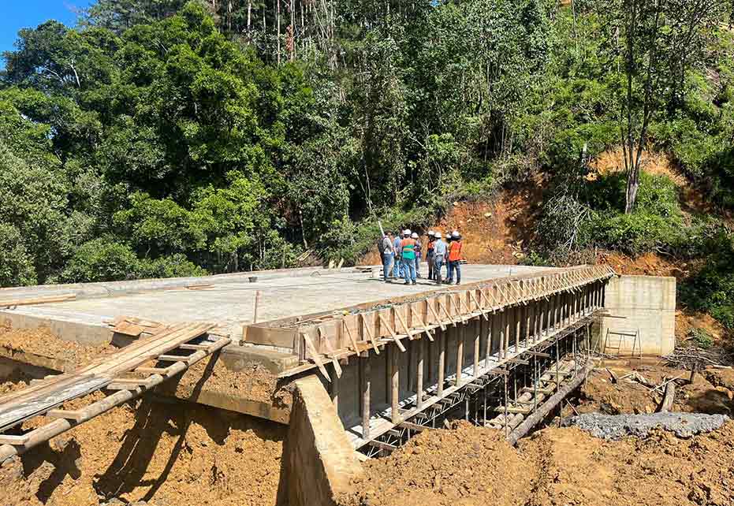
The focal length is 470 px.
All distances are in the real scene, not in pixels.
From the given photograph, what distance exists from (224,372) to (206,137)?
74.1ft

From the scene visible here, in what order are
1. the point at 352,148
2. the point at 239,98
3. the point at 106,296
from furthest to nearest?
the point at 352,148 > the point at 239,98 > the point at 106,296

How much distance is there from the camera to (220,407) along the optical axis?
7188 mm

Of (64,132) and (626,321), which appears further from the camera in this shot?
(64,132)

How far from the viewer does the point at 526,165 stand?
107 feet

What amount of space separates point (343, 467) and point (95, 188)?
97.1 feet

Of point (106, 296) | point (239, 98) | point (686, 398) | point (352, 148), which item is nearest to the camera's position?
point (106, 296)

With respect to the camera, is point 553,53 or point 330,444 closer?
point 330,444

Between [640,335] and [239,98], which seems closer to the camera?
[640,335]

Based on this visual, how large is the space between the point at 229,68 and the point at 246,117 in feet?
9.61

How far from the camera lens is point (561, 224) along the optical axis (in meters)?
28.1

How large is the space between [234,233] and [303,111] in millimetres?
10421

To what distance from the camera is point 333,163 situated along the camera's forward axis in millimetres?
32094

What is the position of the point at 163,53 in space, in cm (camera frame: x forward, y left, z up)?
(3234, 1390, 1360)

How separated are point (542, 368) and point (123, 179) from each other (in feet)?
81.3

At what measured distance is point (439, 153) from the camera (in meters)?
32.6

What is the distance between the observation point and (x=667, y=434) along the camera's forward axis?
5.86m

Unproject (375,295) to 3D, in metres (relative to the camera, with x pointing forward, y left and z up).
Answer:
(13.53, -0.25, -1.21)

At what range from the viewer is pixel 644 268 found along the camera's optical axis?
25.9 m

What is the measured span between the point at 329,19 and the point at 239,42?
10.2 m

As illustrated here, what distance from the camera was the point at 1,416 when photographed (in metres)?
4.98

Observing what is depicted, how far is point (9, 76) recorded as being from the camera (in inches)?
2040

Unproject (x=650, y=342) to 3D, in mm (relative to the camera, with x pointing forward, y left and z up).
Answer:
(22312, -13338, -4217)
